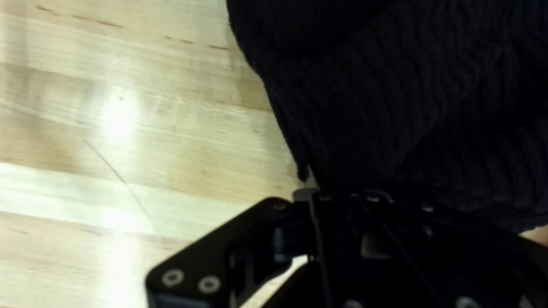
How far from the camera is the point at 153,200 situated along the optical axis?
0.614 ft

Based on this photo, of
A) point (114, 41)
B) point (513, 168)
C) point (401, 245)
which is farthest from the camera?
point (114, 41)

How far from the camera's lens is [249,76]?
0.19 metres

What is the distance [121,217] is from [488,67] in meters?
0.22

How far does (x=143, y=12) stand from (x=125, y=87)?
4.2cm

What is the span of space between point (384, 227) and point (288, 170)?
0.305 ft

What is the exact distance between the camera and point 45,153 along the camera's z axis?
180 mm

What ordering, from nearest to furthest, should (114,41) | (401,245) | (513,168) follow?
1. (401,245)
2. (513,168)
3. (114,41)

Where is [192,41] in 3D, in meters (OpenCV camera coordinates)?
(-0.046, -0.064, 0.182)

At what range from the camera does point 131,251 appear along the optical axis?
188mm

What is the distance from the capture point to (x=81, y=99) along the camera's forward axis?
0.18m

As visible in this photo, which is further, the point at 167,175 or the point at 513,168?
the point at 167,175

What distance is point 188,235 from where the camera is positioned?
0.19 meters

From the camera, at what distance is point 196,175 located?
7.41 inches

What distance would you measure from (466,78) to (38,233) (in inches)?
9.67

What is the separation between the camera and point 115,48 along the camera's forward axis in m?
0.18

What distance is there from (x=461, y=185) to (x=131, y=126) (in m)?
0.18

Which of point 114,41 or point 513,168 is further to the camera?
point 114,41

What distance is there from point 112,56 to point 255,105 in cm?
8.3

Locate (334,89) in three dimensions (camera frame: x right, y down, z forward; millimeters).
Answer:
(29, -30, 152)

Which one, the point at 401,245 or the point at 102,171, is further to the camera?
the point at 102,171

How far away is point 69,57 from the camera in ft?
0.58

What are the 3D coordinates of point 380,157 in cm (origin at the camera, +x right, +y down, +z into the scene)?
(5.2, 0.2, 15.7)
